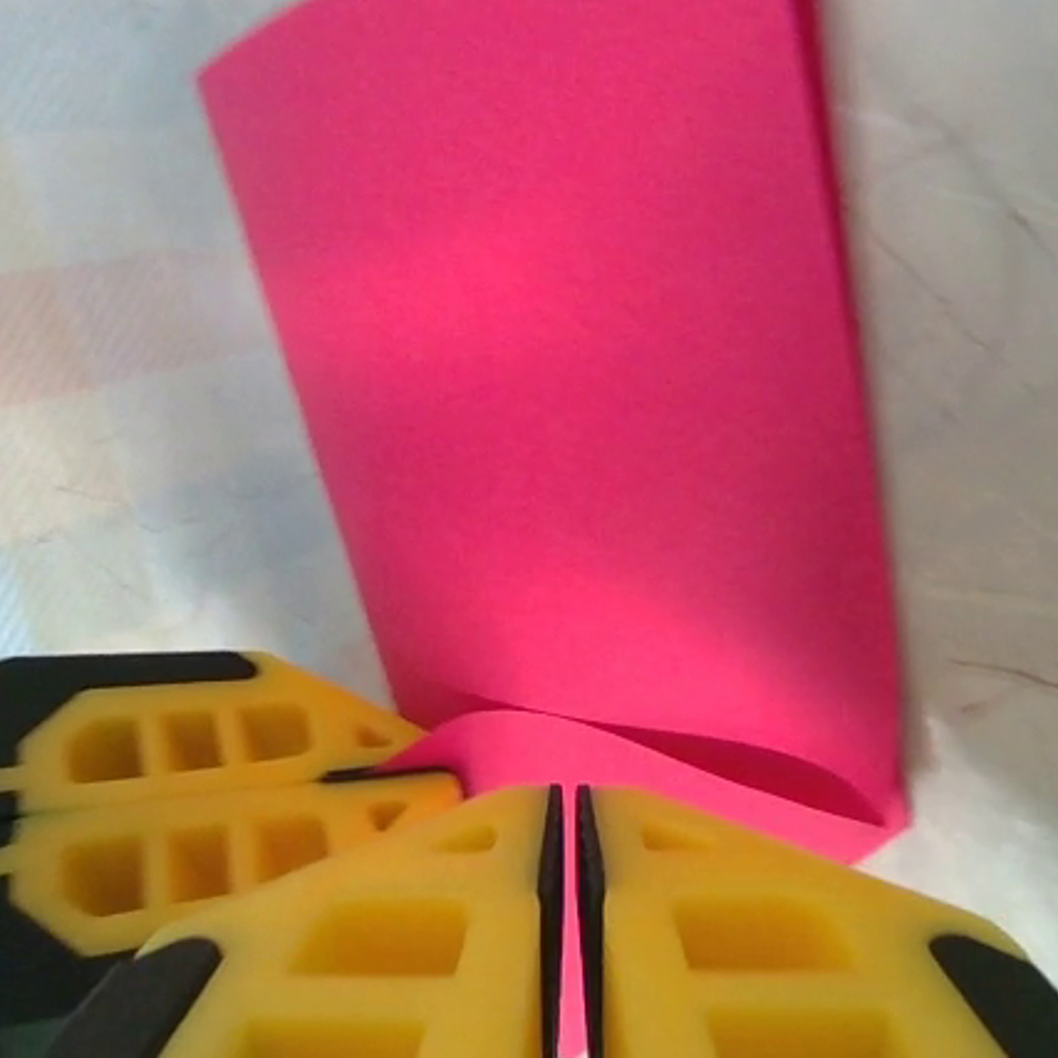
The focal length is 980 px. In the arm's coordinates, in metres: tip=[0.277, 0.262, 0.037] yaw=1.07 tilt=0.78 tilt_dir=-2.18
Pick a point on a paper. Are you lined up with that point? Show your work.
Paper: pixel (529, 154)
Spot straight below the gripper: (733, 710)
Offset right in the image ≈ -0.030 m
Offset up in the image ≈ 0.059 m
Image right, in the arm's axes = (cos(yaw), sin(yaw)) = (cos(1.07), sin(1.07)) = (0.480, 0.877)
Image up, in the arm's axes = (-sin(yaw), cos(yaw)) = (-0.877, 0.480)
Move = offset right * image right + offset up * image up = -0.030 * (0.480, 0.877) + 0.059 * (-0.877, 0.480) = (-0.066, 0.002) m
New position = tip + move = (0.277, 0.262) + (-0.066, 0.002) = (0.211, 0.264) m
Length of the move = sqrt((-0.066)^2 + 0.002^2) = 0.066 m
Lined up (within 0.02 m)? 0.066 >= 0.02, so no
